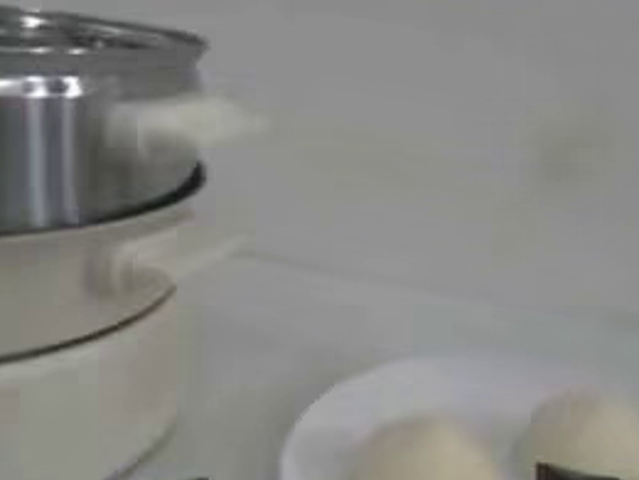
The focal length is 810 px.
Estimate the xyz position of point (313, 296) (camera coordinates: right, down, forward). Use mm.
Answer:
(-5, 53, 751)

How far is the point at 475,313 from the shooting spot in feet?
2.418

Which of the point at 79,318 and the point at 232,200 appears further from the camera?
the point at 232,200

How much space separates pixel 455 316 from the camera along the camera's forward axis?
73.6 centimetres

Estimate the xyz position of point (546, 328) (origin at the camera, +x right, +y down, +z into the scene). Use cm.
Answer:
(20.5, 8.0, 72.2)

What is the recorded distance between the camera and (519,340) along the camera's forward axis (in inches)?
27.24

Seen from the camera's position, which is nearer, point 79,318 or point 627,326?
point 79,318

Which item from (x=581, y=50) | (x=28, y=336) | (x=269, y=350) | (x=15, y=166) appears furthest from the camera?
(x=581, y=50)

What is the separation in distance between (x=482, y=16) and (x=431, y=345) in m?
0.282

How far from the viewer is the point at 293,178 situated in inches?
29.68

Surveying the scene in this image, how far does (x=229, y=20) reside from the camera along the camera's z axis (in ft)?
2.474

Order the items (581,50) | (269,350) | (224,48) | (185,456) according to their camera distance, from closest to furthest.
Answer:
(185,456)
(269,350)
(581,50)
(224,48)

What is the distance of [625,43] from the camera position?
26.52 inches

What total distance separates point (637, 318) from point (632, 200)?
0.350ft

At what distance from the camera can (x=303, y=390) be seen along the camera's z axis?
0.555m

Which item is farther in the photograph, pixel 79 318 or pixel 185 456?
pixel 185 456

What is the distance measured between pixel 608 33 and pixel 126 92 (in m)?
0.473

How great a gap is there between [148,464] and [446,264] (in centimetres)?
38.1

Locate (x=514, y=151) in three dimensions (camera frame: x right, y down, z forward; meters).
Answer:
(0.170, -0.076, 0.708)

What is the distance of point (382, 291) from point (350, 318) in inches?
2.17

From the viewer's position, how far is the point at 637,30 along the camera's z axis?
0.670 meters

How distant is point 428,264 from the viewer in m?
0.742

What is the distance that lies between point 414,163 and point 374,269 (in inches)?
4.09
